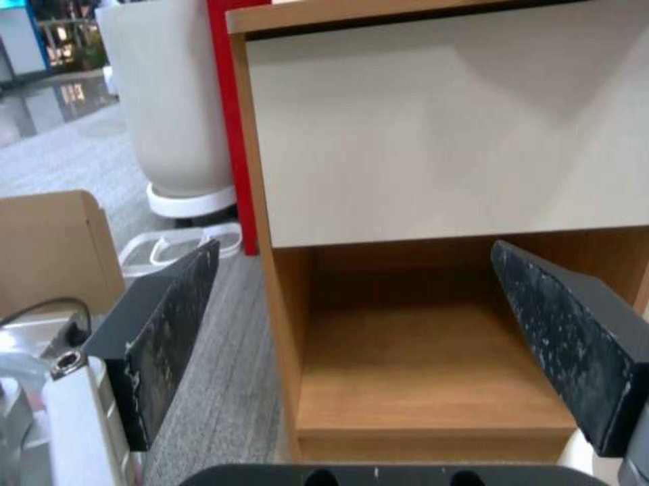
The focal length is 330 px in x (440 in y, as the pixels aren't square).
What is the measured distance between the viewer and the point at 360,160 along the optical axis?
0.295 meters

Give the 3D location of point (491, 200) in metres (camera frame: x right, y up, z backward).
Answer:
(0.153, 0.029, -0.302)

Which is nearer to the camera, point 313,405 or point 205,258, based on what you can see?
point 205,258

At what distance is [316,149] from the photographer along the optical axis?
29.3 centimetres

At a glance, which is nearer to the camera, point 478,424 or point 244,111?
point 244,111

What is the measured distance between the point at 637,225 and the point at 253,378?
1.780ft

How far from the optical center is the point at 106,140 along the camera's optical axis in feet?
6.620

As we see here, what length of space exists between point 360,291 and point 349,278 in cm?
4.0

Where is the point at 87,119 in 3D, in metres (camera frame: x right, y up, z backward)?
(-1.845, 0.716, -2.554)

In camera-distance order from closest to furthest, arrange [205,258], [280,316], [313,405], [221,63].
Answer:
1. [205,258]
2. [280,316]
3. [313,405]
4. [221,63]

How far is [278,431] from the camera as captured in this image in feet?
1.681

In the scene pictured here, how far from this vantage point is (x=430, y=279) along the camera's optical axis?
634 mm

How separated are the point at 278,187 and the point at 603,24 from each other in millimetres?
270

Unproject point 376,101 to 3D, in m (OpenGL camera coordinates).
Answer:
(0.043, 0.088, -0.274)

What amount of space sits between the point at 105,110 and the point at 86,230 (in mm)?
2637

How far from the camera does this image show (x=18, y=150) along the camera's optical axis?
1.990m

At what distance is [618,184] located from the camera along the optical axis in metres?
0.285

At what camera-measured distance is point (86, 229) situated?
0.694 m

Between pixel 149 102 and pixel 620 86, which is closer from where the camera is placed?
pixel 620 86

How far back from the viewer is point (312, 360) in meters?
0.513

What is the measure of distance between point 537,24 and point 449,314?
0.388 meters

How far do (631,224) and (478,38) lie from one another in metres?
0.200

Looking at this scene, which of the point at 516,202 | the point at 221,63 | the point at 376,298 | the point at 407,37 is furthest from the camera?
the point at 221,63
